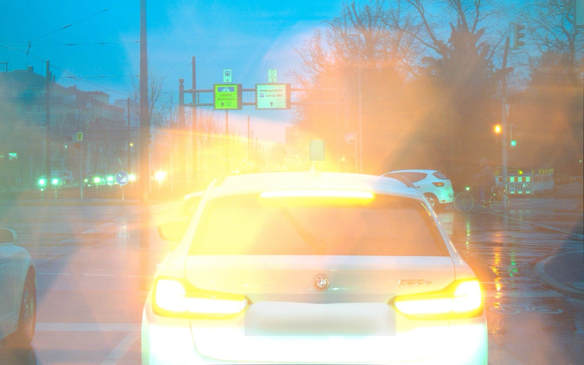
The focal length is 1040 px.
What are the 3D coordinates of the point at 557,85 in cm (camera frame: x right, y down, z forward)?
(424, -147, 1654)

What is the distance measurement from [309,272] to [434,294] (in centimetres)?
59

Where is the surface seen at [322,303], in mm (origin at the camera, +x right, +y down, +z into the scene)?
(152, 575, 4840)

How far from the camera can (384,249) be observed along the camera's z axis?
4.89 m

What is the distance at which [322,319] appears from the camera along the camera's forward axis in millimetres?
4847

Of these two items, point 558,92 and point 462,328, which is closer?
point 462,328

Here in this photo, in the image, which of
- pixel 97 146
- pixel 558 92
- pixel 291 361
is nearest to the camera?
pixel 291 361

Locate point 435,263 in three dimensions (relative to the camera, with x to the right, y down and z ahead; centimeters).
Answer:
(68, 39, 489)

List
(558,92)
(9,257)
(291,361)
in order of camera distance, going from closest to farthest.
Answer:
(291,361) < (9,257) < (558,92)

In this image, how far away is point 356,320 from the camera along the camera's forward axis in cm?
486

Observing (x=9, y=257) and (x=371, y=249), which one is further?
(x=9, y=257)

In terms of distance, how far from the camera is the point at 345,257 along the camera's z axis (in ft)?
16.0

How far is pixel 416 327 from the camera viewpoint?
4872 millimetres

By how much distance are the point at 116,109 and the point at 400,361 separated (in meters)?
40.6

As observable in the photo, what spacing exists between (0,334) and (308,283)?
327cm

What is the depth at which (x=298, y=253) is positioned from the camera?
16.0ft

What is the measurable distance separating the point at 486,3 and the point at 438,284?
12.5m

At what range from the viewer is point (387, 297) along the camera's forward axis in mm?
4865

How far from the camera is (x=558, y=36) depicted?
54.2 ft

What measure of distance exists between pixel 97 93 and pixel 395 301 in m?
45.1

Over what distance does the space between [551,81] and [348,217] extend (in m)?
12.4

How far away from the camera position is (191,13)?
68395 mm
